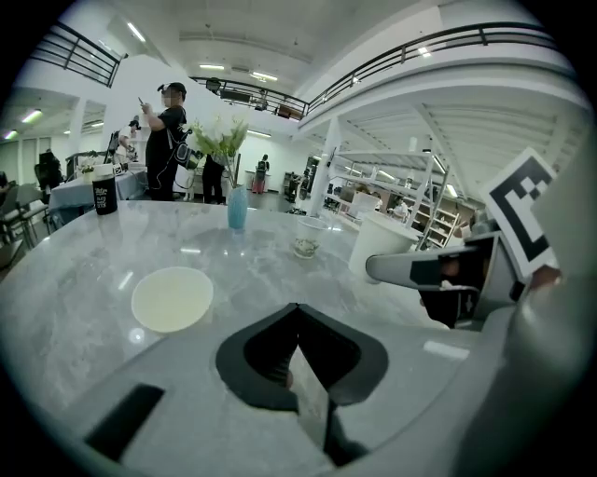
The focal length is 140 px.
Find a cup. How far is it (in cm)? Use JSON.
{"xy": [310, 227], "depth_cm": 29.9}
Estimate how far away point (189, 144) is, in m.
0.26
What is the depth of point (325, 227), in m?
0.31
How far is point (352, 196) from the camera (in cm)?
213.7
